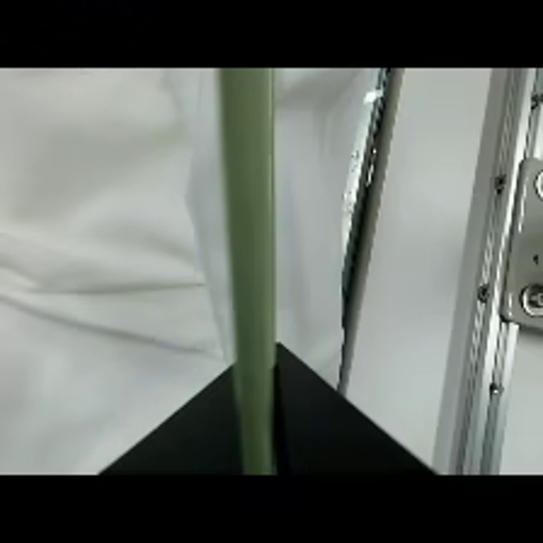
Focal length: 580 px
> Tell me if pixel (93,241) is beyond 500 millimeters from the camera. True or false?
False
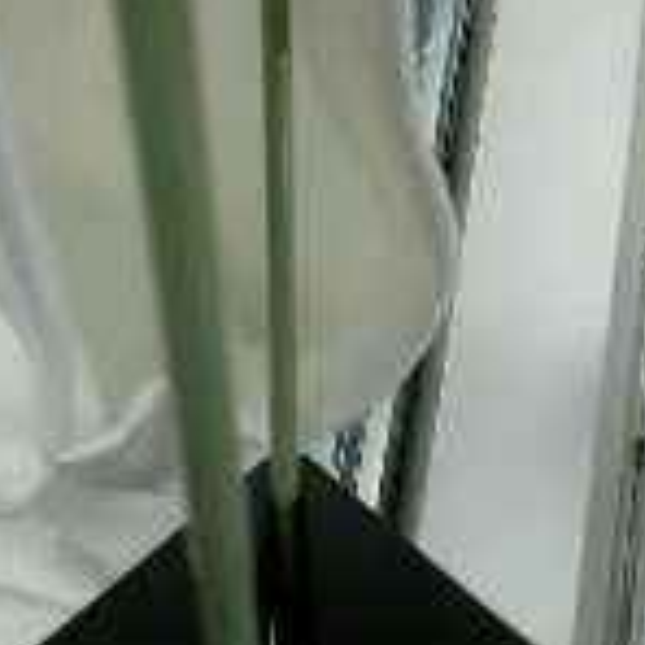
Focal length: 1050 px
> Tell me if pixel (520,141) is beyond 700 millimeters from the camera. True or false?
False
